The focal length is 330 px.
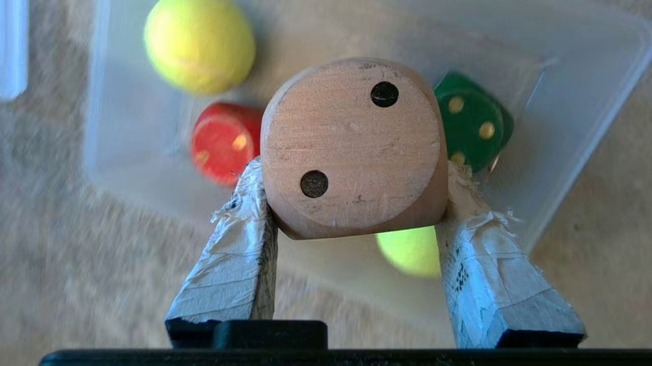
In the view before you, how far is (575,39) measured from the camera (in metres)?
0.20

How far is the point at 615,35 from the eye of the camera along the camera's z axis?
7.84 inches

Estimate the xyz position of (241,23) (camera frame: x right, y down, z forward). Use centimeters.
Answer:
(-5.2, -10.0, 20.1)

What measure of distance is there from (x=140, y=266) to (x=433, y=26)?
0.34 meters

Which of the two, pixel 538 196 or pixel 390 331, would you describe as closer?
pixel 538 196

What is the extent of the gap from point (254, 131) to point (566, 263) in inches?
9.64

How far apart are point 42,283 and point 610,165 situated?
1.834ft

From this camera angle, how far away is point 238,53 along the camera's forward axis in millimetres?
203

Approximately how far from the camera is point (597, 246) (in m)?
0.23

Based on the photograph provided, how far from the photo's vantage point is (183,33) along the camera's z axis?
19.5cm

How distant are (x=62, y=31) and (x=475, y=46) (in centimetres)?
34.2

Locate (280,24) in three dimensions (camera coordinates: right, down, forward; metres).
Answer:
(-0.032, -0.116, 0.235)

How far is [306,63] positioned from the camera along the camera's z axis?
0.24m

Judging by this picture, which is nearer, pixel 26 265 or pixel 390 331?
pixel 390 331

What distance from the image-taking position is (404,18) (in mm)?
218

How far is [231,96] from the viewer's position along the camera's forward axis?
0.847ft

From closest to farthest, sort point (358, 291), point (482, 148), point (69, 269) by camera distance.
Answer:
point (482, 148), point (358, 291), point (69, 269)

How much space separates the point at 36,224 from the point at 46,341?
0.16 meters

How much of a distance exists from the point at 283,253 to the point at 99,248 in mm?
208

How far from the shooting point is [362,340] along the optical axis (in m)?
0.30

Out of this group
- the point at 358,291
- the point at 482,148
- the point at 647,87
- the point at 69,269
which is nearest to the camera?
the point at 482,148

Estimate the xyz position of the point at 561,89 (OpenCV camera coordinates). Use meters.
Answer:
(0.156, -0.063, 0.212)

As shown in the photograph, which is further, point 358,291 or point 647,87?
point 358,291
